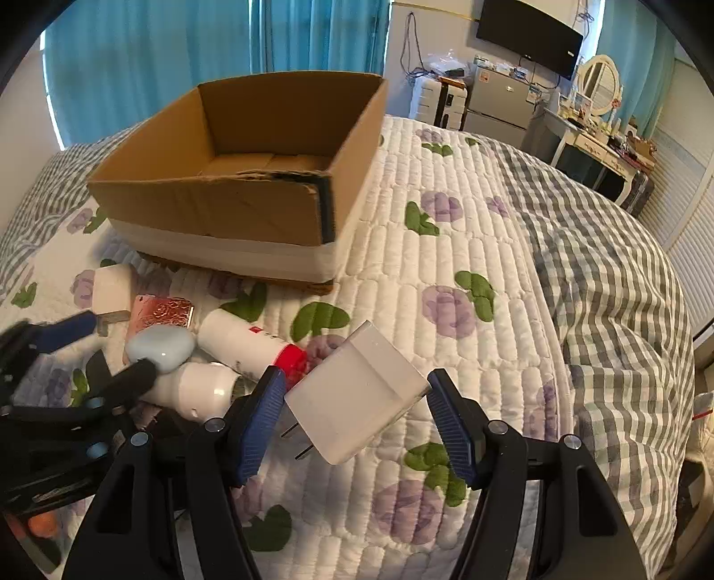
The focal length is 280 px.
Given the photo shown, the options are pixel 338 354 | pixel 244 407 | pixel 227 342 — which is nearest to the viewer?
pixel 244 407

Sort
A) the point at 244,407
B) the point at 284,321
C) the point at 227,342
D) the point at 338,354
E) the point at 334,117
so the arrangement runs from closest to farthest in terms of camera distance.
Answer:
the point at 244,407, the point at 338,354, the point at 227,342, the point at 284,321, the point at 334,117

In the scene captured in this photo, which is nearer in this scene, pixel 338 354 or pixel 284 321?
pixel 338 354

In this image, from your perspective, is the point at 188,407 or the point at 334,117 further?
the point at 334,117

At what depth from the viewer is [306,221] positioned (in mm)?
134

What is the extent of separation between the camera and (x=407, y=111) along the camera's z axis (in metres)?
1.592

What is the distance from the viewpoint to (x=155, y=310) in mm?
191

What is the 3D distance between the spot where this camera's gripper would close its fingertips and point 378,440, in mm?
54

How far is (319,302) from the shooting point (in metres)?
0.204

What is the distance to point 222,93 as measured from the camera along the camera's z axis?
0.216m

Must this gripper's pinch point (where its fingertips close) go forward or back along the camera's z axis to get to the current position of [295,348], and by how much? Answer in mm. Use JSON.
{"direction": "forward", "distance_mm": 45}

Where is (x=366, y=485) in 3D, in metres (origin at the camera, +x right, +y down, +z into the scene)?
(0.006, 0.111, 0.138)

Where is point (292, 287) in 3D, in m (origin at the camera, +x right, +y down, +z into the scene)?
(-0.049, -0.009, 0.209)

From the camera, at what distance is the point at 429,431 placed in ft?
0.475

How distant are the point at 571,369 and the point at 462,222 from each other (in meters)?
0.165

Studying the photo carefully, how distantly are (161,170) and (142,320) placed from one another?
6.09 inches

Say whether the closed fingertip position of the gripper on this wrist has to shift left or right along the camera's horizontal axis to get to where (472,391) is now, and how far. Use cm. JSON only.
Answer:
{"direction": "right", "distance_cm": 7.0}

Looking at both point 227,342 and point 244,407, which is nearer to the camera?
point 244,407

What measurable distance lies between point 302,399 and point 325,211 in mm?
87

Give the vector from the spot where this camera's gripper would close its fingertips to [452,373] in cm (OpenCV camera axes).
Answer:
(5.9, 1.0, 3.3)

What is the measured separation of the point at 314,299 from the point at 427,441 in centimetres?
12.8

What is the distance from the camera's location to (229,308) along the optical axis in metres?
0.205

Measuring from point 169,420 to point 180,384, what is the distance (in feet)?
0.087

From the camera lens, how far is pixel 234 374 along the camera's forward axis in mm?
161

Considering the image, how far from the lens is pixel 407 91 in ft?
4.821

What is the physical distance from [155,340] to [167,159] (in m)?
0.198

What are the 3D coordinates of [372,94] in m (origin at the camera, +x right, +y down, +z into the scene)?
(0.016, -0.198, 0.212)
